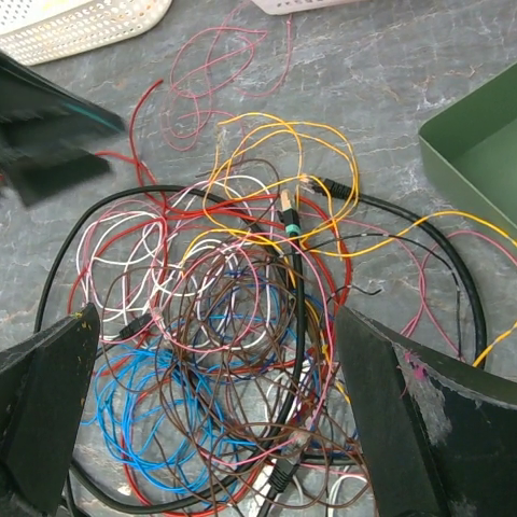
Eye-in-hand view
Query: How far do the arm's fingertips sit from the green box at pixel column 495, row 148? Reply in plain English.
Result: Looks like 26.3 centimetres.
